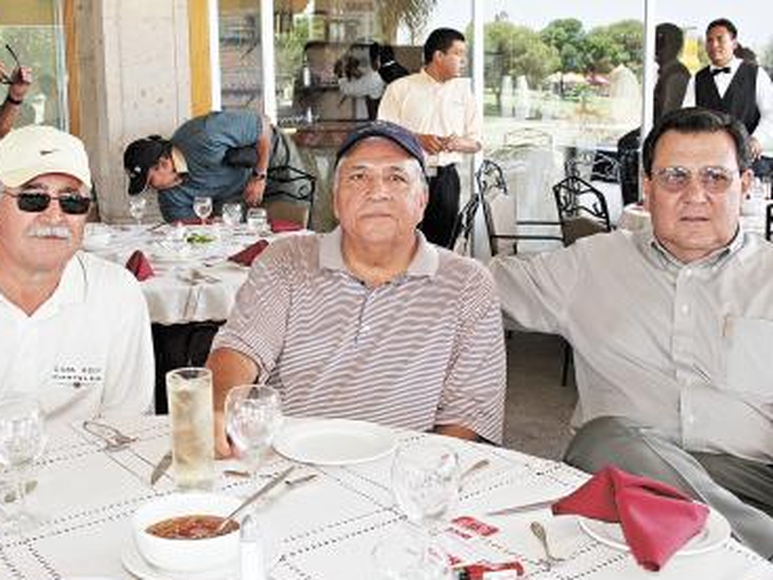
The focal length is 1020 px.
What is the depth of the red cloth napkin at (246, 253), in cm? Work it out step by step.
Edges: (231, 262), (267, 240)
True size across the view: about 16.8 cm
Apparent size = sqrt((267 - 231)^2 + (262 - 240)^2) = 42 px
Depth = focal length * true size / apparent size = 1020 * 16.8 / 42 = 408.0 cm
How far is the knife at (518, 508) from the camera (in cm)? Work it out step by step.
Edges: (486, 515), (558, 500)
True size across the view: about 12.1 cm
Apparent size = sqrt((558 - 486)^2 + (515 - 500)^2) = 74 px
Depth = focal length * true size / apparent size = 1020 * 12.1 / 74 = 166.8 cm
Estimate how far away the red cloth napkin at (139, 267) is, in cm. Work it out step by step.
Edges: (133, 252), (149, 278)
True size across the view: about 11.7 cm
Apparent size = sqrt((149 - 133)^2 + (278 - 252)^2) = 31 px
Depth = focal length * true size / apparent size = 1020 * 11.7 / 31 = 385.0 cm
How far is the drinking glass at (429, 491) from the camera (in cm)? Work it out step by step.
Edges: (425, 440), (425, 529)
True size across the view: about 13.9 cm
Apparent size = 529 - 440 = 89 px
Depth = focal length * true size / apparent size = 1020 * 13.9 / 89 = 159.3 cm
